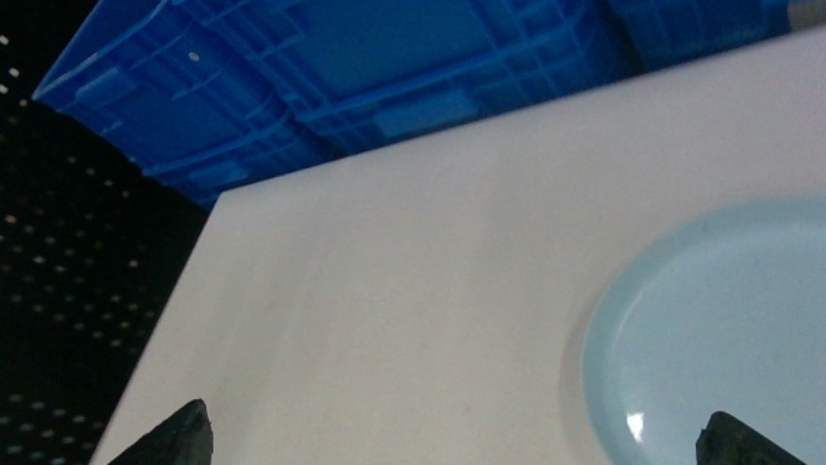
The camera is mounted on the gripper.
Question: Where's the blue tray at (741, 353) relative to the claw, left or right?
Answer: right

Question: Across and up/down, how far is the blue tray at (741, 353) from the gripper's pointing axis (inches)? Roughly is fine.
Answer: right: 6, down: 4

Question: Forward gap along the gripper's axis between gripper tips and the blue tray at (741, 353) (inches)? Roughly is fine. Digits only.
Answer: 7

